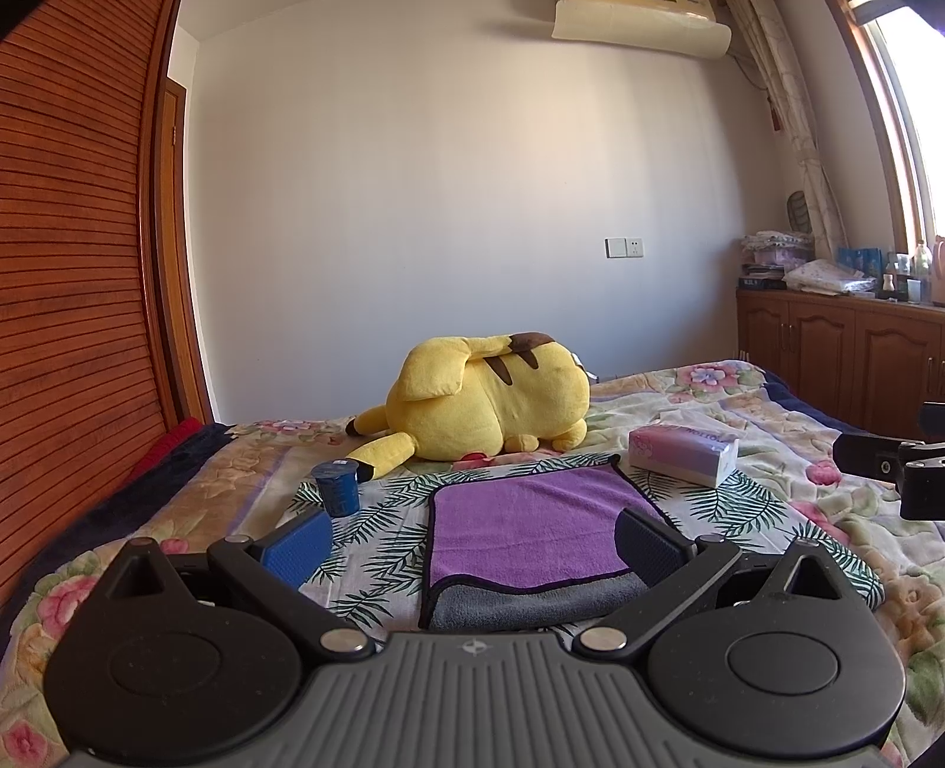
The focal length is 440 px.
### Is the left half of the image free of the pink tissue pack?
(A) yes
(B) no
(A) yes

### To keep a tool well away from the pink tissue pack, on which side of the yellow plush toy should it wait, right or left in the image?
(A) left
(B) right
(A) left

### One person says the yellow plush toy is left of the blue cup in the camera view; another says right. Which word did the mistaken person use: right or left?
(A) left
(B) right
(A) left

